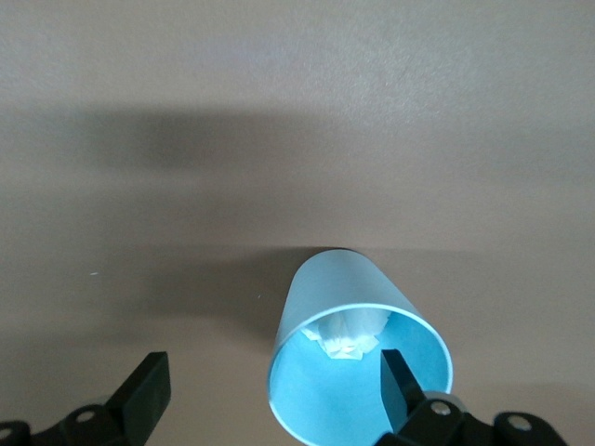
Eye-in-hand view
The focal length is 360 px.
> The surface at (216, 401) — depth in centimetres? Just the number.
25.1
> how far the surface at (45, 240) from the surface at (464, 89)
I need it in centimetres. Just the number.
25.2
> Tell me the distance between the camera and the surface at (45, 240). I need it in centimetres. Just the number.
21.1
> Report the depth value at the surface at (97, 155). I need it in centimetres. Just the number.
19.6
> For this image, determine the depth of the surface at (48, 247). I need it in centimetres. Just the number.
21.3
